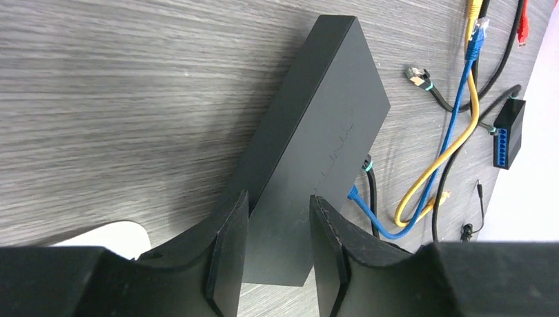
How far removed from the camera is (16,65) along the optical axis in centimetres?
11.1

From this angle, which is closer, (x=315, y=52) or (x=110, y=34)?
(x=110, y=34)

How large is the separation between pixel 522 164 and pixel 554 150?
0.065 metres

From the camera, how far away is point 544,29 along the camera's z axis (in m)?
0.585

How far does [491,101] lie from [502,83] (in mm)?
42

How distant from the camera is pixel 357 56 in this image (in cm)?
17.2

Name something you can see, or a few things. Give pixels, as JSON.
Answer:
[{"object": "blue cable", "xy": [467, 71]}, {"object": "yellow cable", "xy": [435, 164]}]

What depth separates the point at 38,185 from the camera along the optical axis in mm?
125

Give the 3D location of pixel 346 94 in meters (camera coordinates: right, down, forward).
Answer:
(0.040, -0.038, 0.176)

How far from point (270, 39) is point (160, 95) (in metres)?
0.074

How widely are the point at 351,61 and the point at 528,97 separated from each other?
0.706m

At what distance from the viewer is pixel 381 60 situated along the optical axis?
0.841 feet

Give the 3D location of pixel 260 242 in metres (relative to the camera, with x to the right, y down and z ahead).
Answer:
(-0.010, 0.045, 0.161)

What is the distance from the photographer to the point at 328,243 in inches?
3.39

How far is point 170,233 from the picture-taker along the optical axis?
0.562 feet

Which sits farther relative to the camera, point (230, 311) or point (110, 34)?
point (110, 34)

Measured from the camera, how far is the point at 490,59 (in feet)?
1.423

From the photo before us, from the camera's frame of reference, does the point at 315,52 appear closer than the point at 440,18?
Yes
